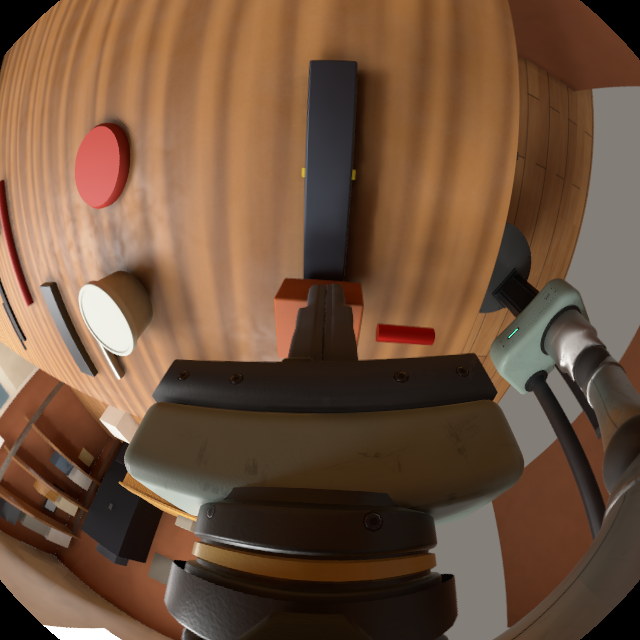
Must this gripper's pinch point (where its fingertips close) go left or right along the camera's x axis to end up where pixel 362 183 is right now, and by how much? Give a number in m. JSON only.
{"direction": "right", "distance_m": 0.030}

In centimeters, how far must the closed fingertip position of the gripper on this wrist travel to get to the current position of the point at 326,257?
4.9

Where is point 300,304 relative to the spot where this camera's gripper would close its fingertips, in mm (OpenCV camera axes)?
(-18, 4, 5)

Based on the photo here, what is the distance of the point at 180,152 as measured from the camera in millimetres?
168

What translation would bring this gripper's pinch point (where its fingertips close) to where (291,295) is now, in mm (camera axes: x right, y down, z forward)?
(-24, -2, 8)

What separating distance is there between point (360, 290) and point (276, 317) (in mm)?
65

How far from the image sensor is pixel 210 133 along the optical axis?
15.9cm

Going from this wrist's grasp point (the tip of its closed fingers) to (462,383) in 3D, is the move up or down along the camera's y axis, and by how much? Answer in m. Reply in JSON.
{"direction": "down", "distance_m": 0.034}

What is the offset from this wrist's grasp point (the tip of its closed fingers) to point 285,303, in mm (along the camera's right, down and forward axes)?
(-28, 3, 6)

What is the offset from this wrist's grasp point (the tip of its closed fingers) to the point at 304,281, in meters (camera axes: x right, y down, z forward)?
(-0.017, -0.015, 0.028)

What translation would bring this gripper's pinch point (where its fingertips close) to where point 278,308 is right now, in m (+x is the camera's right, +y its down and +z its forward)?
(-0.034, 0.007, 0.008)

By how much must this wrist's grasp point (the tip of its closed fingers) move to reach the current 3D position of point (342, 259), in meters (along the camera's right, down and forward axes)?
(0.013, -0.034, 0.033)

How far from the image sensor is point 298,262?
0.731ft

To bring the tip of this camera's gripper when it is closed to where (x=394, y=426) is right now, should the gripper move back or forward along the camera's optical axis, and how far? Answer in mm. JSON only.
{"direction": "back", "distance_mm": 108}

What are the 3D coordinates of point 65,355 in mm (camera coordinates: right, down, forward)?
(-635, 89, 382)

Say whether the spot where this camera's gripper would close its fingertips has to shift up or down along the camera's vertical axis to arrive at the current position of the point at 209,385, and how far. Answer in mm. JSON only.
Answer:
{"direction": "down", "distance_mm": 35}

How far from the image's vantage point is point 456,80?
11.3 centimetres

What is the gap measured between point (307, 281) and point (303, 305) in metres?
0.030

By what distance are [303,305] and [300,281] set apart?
0.030 m

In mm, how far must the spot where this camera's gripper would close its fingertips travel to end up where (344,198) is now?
77
